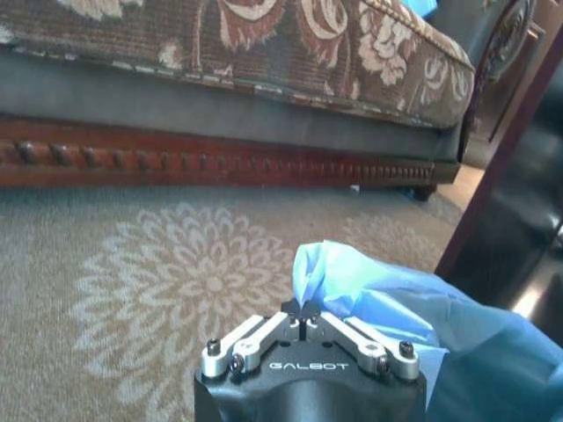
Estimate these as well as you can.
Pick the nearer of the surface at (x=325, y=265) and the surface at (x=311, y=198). The surface at (x=325, y=265) is the nearer one.
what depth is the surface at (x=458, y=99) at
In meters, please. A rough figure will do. Roughly 0.92 m.
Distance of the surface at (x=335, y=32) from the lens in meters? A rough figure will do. 0.57 m from the camera.
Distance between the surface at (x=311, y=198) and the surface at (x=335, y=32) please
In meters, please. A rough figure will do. Estimated: 0.44 m.
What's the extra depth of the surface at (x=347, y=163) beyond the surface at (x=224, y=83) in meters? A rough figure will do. By about 0.37 m.
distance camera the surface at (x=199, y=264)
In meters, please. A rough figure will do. Approximately 0.58 m.
